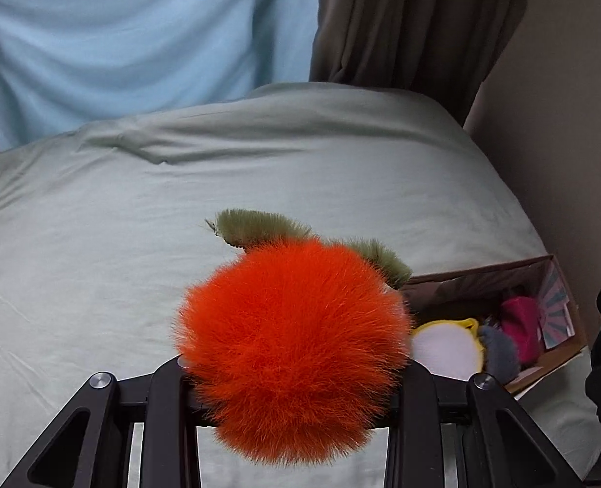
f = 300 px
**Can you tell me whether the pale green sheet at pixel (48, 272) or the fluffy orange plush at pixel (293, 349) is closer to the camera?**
The fluffy orange plush.

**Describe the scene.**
A fluffy bright orange object with green tufts behind it is at the gripper's black jaws, above a surface covered with a pale green sheet. On the right is an open box of mixed items. Light blue fabric and a dark curtain hang in the background.

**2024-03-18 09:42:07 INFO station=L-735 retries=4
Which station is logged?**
L-735

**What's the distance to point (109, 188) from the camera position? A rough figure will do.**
54 cm.

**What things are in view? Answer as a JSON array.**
["fluffy orange object with green tufts", "black gripper jaws", "pale green sheet", "open box of items", "light blue fabric", "dark curtain"]

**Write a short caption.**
Fluffy orange object at a gripper

